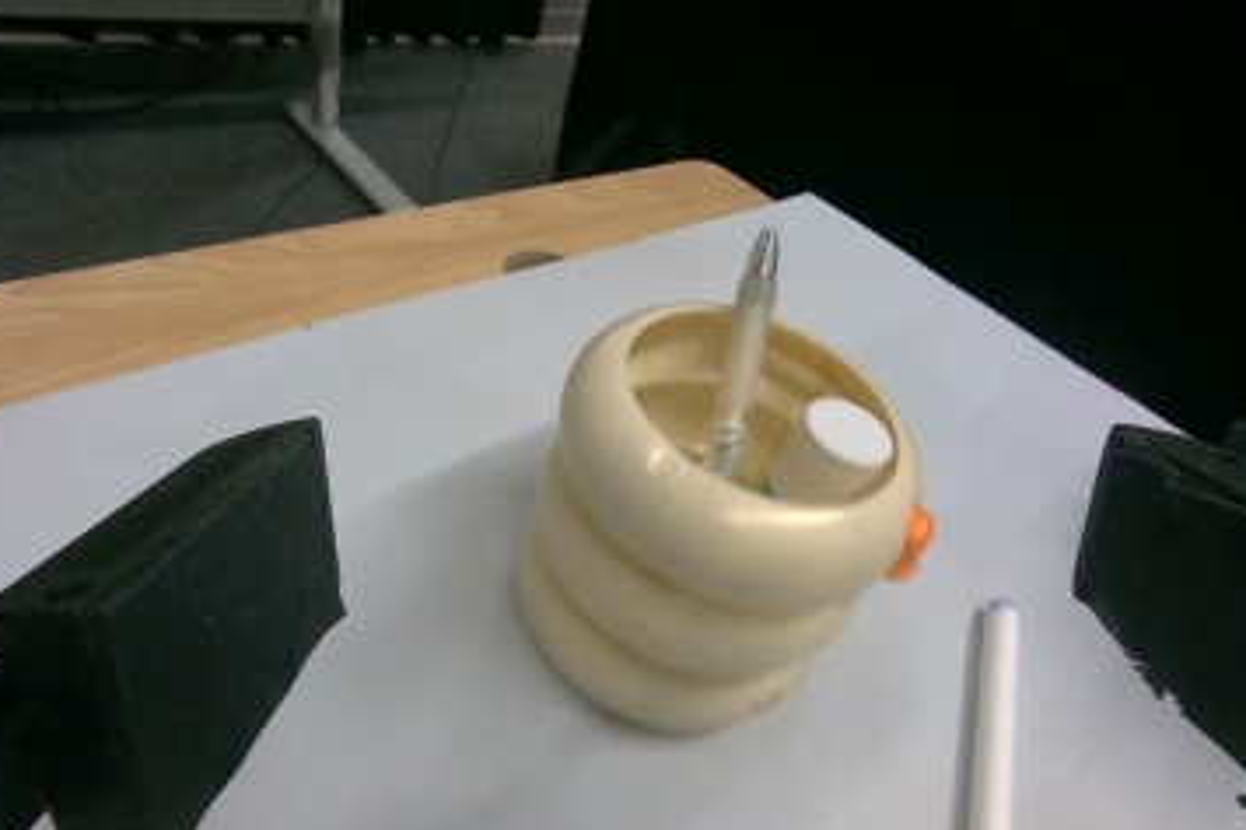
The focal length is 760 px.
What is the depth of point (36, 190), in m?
1.344
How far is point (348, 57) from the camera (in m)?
2.084
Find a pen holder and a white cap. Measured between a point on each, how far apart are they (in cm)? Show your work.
Pen holder: at (691, 579), depth ≈ 18.1 cm
White cap: at (838, 453), depth ≈ 19.6 cm
Difference across the image ≈ 4.9 cm
Depth difference = 19.6 − 18.1 = 1.5 cm
Distance = √(difference across the image² + depth difference²) = √(4.9² + 1.5²) = 5.1 cm
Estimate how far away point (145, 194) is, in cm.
142.6
